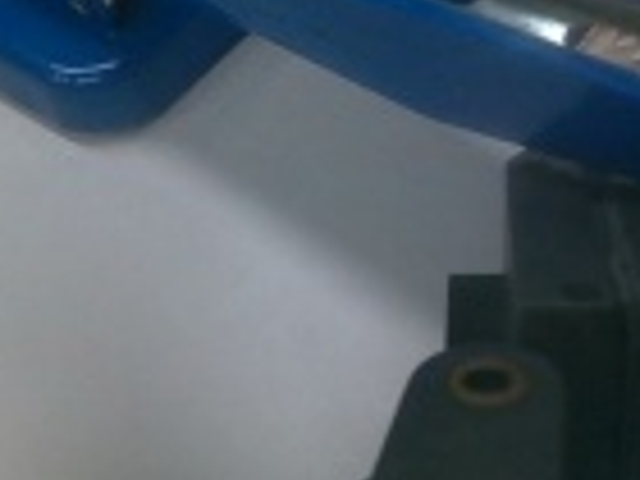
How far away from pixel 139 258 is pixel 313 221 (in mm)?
22

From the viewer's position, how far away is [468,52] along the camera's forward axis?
80 mm

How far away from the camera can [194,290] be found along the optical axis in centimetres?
12.9

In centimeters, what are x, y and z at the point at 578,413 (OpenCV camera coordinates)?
(2.0, 1.3, 7.4)

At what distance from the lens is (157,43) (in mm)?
136

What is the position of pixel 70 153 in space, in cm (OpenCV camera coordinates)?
(-3.3, -1.2, 14.2)

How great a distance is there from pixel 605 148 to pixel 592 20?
0.011 m

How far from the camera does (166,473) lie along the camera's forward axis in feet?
0.386

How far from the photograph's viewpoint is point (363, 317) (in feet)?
0.404

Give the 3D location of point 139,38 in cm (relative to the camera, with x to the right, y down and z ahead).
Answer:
(-2.3, -2.7, 13.6)

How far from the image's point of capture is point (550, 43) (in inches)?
2.95

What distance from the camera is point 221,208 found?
13.4cm

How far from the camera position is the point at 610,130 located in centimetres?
7.7

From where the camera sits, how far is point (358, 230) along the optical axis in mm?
129
